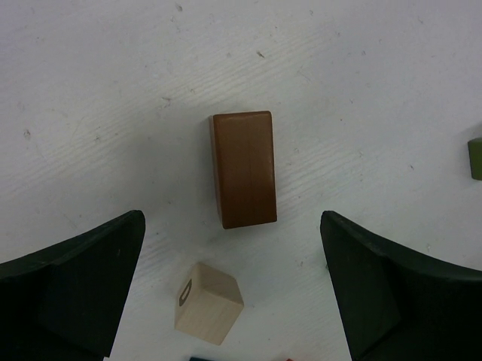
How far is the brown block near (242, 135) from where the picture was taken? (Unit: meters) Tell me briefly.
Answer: The brown block near (242, 135) is at a depth of 0.151 meters.
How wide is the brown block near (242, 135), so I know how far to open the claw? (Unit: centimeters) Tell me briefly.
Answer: The breadth of the brown block near (242, 135) is about 3.2 centimeters.
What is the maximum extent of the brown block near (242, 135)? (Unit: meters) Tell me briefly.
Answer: Lengthwise, the brown block near (242, 135) comes in at around 0.060 meters.
